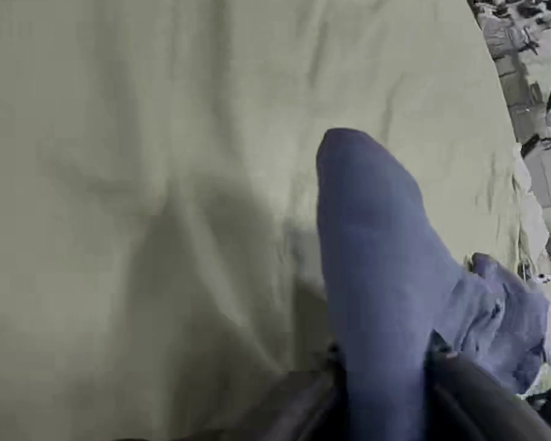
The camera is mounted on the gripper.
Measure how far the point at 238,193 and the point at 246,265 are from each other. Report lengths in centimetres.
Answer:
Approx. 2.8 centimeters.
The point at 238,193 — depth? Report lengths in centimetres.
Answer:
Approx. 13.8 centimeters.
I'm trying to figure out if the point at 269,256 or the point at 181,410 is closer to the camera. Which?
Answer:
The point at 181,410.
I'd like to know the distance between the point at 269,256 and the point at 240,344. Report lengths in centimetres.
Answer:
Approx. 3.8 centimeters.
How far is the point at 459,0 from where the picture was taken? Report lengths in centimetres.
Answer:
Approx. 69.8 centimeters.
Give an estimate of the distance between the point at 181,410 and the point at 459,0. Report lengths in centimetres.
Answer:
Approx. 101.3 centimeters.
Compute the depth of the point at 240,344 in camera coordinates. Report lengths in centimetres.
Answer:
Approx. 13.0 centimeters.
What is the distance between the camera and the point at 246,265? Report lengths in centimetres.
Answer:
Approx. 13.7 centimeters.
